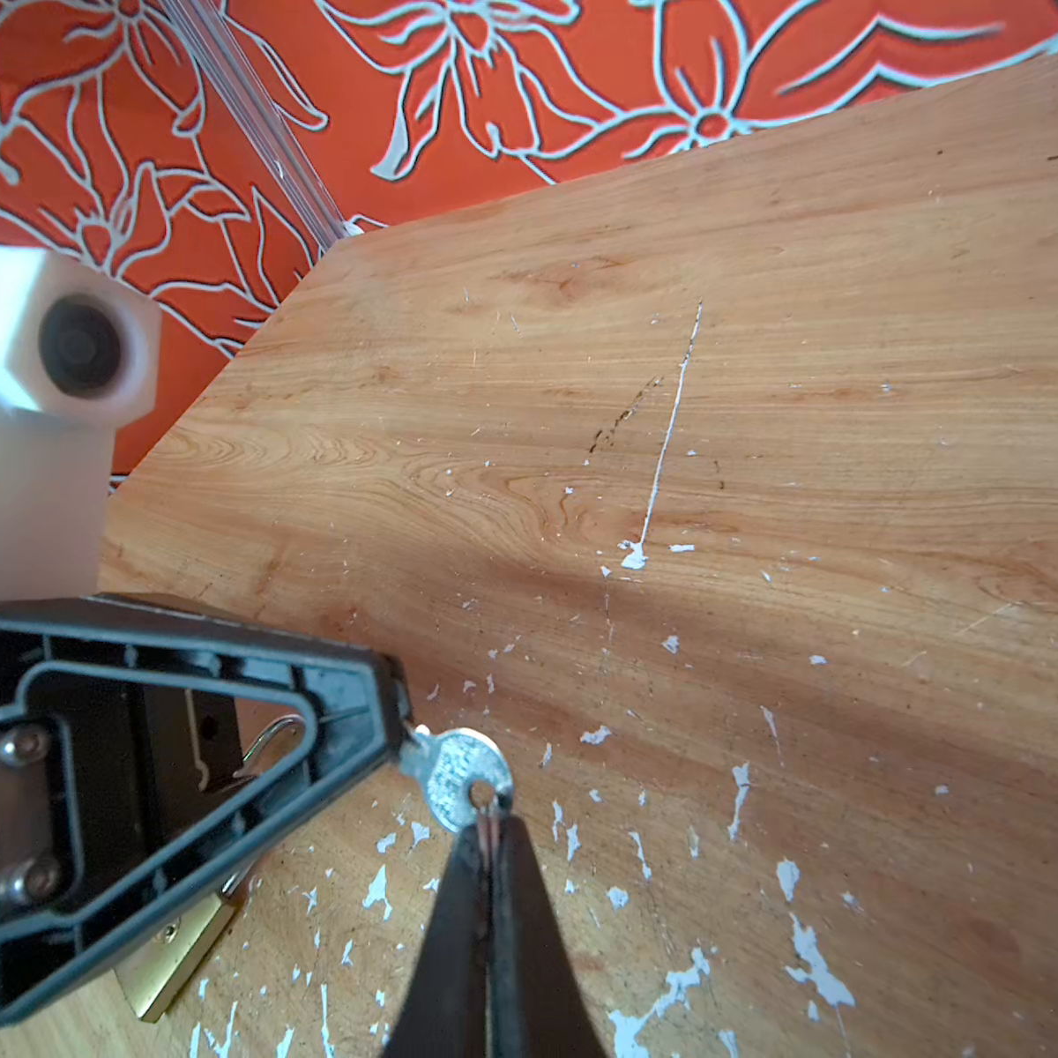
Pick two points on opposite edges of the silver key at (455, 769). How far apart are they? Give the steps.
Real size ≈ 1.6 cm
Edge pixels: (423, 793), (493, 742)
Size in pixels = sqrt((493 - 423)^2 + (793 - 742)^2) = 87 px
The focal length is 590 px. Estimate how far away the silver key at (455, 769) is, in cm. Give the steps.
Depth = focal length * real size / size in pixels = 590 * 1.6 / 87 = 10.9 cm
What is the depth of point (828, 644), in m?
0.207
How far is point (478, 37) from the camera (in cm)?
52.9
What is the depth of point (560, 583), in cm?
27.7
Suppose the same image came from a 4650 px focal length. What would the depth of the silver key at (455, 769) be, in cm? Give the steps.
Depth = focal length * real size / size in pixels = 4650 * 1.6 / 87 = 85.5 cm
